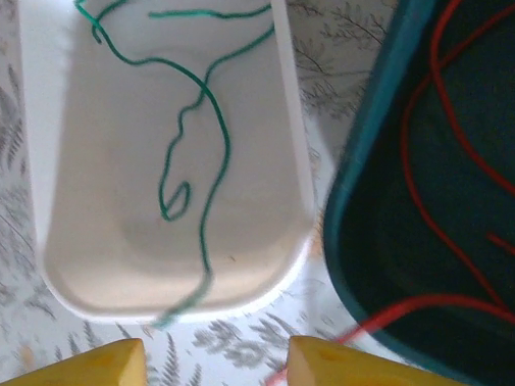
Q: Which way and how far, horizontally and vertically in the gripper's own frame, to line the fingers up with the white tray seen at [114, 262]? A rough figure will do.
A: Shift 6 centimeters left and 7 centimeters down.
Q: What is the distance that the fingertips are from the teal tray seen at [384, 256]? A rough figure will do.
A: Distance is 14 centimeters.
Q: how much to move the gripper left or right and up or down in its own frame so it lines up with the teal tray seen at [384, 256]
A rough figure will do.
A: It's 9 centimeters right and 4 centimeters down.
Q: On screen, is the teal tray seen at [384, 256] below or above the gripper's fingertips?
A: In the photo, the teal tray seen at [384, 256] is above the gripper's fingertips.
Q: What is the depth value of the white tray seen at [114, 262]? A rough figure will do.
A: 26 centimeters from the camera.
